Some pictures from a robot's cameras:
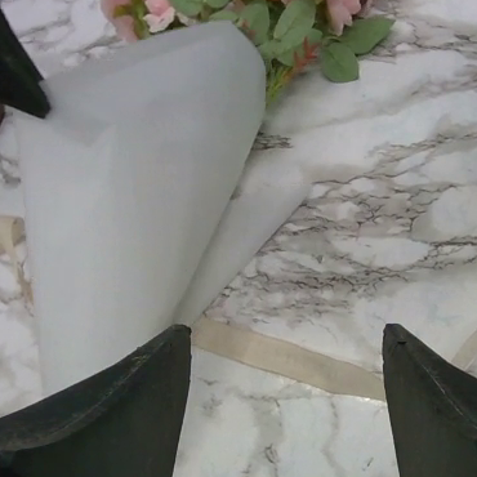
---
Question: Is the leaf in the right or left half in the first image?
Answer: right

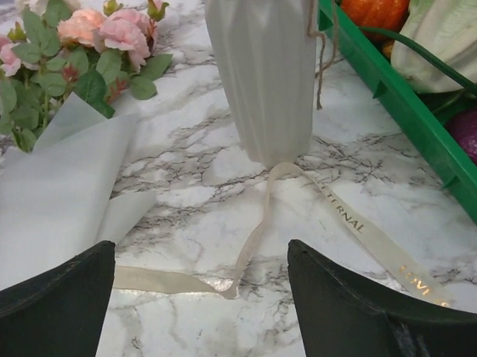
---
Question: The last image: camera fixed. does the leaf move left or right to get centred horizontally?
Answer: right

